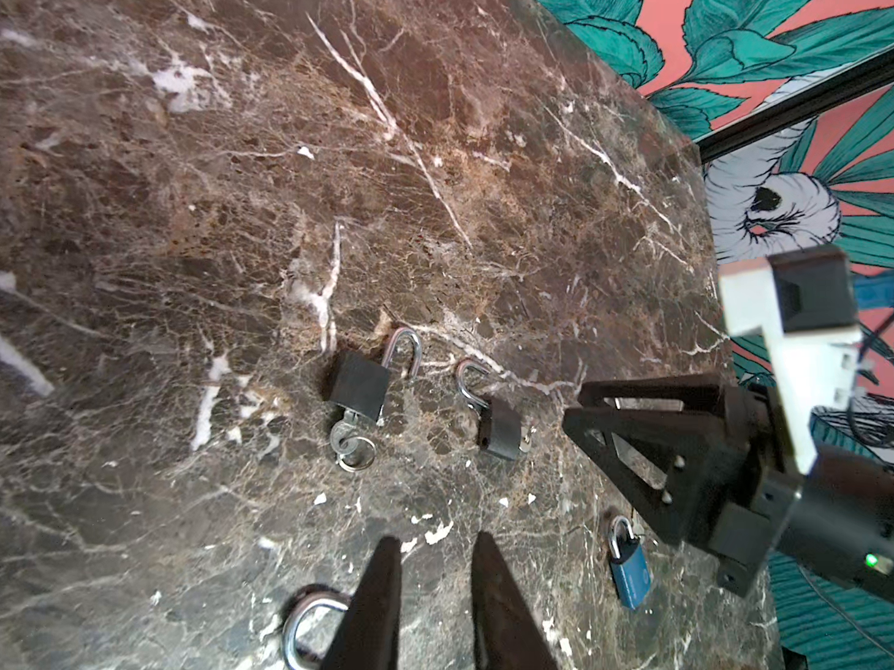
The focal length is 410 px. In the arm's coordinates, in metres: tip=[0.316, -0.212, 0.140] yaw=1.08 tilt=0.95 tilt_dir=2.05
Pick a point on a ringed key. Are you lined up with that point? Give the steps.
Ringed key: pixel (353, 443)
Going straight down, the gripper lands at: (256, 501)
Gap right in the picture: about 0.044 m
Gap up in the picture: about 0.024 m
Picture right, in the arm's axes = (cos(yaw), sin(yaw)) = (cos(1.08), sin(1.08)) = (0.471, 0.882)
Picture up, in the arm's axes = (-sin(yaw), cos(yaw)) = (-0.882, 0.471)
Move = gap right * picture right + gap up * picture up = 0.044 * (0.471, 0.882) + 0.024 * (-0.882, 0.471) = (0.000, 0.050) m
Target = tip + move = (0.316, -0.212) + (0.000, 0.050) = (0.316, -0.162) m
Length of the move = sqrt(0.000^2 + 0.050^2) = 0.050 m
Lined up (within 0.02 m)? 0.050 >= 0.02, so no
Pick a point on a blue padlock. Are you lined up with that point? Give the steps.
Blue padlock: pixel (310, 630)
Going straight down, the gripper lands at: (256, 501)
Gap right in the picture: about 0.031 m
Gap up in the picture: about -0.055 m
Picture right, in the arm's axes = (cos(yaw), sin(yaw)) = (cos(1.08), sin(1.08)) = (0.471, 0.882)
Picture up, in the arm's axes = (-sin(yaw), cos(yaw)) = (-0.882, 0.471)
Move = gap right * picture right + gap up * picture up = 0.031 * (0.471, 0.882) + (-0.055) * (-0.882, 0.471) = (0.063, 0.001) m
Target = tip + move = (0.316, -0.212) + (0.063, 0.001) = (0.379, -0.211) m
Length of the move = sqrt(0.063^2 + 0.001^2) = 0.063 m
Lined up (within 0.02 m)? 0.063 >= 0.02, so no
